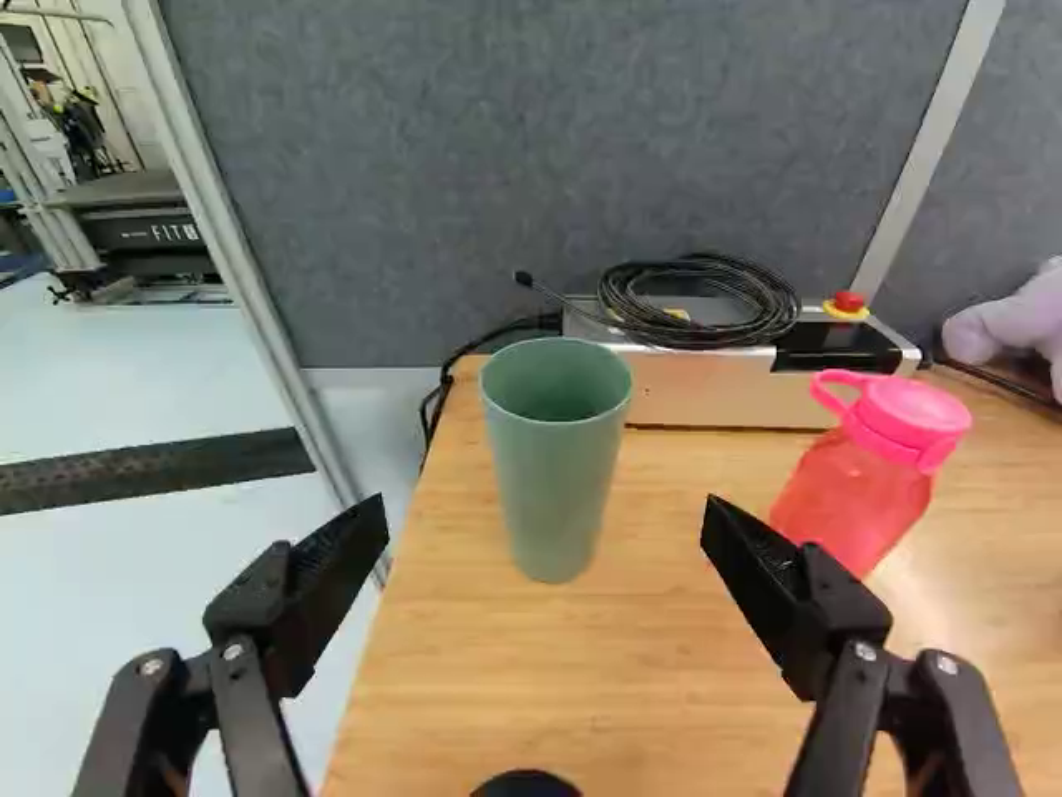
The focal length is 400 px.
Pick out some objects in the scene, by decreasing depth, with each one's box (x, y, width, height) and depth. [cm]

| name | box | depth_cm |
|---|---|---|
| treadmill | [45, 169, 176, 132] | 210.4 |
| red emergency stop button | [823, 291, 47, 29] | 42.8 |
| silver control box | [564, 297, 357, 133] | 39.3 |
| black coiled cable | [514, 252, 286, 98] | 38.5 |
| green plastic cup | [480, 337, 152, 246] | 28.9 |
| pink water bottle | [770, 369, 202, 209] | 21.1 |

